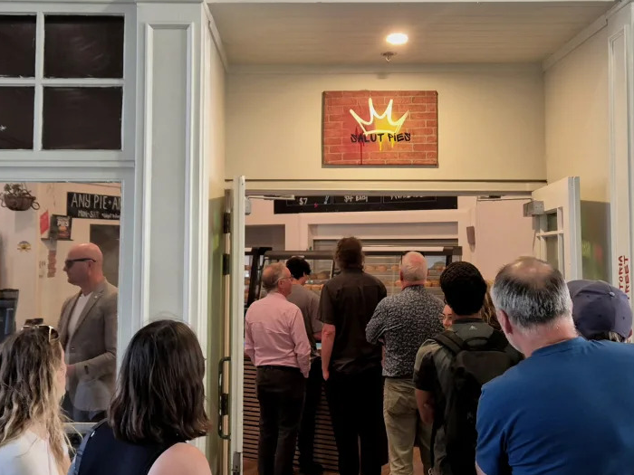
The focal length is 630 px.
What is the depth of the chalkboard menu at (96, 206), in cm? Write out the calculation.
Endpoints: (66, 204), (121, 208)
True span: about 21.7 cm
Span in pixels = sqrt((121 - 66)^2 + (208 - 204)^2) = 55 px
Distance from the camera = focal length * true span / span in pixels = 630 * 21.7 / 55 = 248.6 cm
